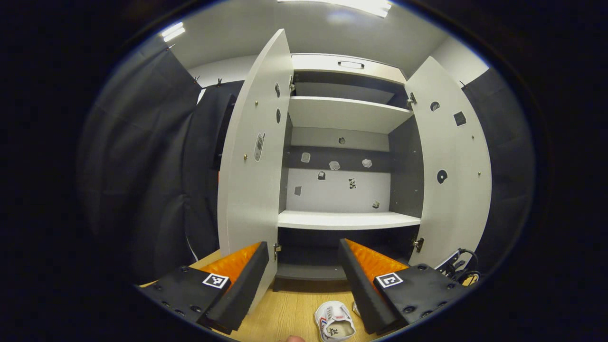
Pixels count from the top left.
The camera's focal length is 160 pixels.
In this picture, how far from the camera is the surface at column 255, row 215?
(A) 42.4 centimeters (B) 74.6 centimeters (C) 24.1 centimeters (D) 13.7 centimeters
C
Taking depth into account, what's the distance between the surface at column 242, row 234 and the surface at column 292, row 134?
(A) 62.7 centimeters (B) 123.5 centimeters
A
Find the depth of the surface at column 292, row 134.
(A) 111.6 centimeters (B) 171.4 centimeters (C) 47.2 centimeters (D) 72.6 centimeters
D
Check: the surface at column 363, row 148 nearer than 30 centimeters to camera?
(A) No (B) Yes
A
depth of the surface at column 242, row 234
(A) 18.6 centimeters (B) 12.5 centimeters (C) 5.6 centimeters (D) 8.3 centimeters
A
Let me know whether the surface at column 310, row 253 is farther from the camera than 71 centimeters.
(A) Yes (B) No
B
